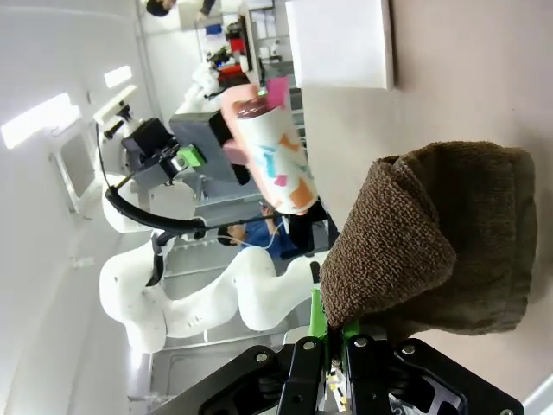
Operator: How much extra distance from the camera does the surface at x=96, y=181 have compared with the surface at x=314, y=18 in feet?
Robot: 8.6
Operator: How far off is the surface at x=184, y=80 from whoever took this picture in feet?
Robot: 16.9
Operator: Tell me if the surface at x=213, y=191 is nearer to the camera than 30 feet. True or false?
Robot: True.
